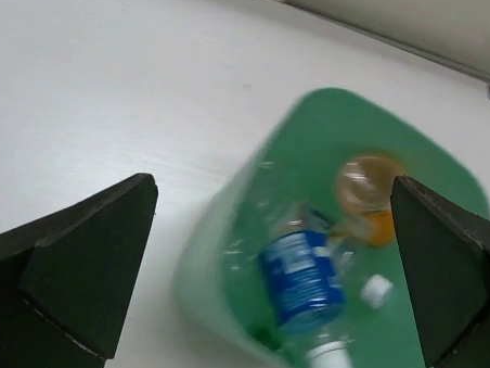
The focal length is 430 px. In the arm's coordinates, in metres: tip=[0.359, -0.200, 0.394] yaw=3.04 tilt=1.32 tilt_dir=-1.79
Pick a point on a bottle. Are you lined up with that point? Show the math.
Bottle: at (302, 283)
Spot straight below the gripper: (133, 276)
Offset right in the picture ≈ 0.113 m
Offset up in the picture ≈ -0.016 m
Picture right, in the arm's axes = (cos(yaw), sin(yaw)) = (cos(3.04), sin(3.04)) = (-0.995, 0.101)
Picture up, in the arm's axes = (-sin(yaw), cos(yaw)) = (-0.101, -0.995)
Move = offset right × picture right + offset up × picture up = 0.113 × (-0.995, 0.101) + (-0.016) × (-0.101, -0.995) = (-0.111, 0.027) m
Goal = tip + move = (0.359, -0.200) + (-0.111, 0.027) = (0.248, -0.173) m
Length of the move = √((-0.111)² + 0.027²) = 0.114 m
Lined up (within 0.02 m)? 0.114 ≥ 0.02, so no
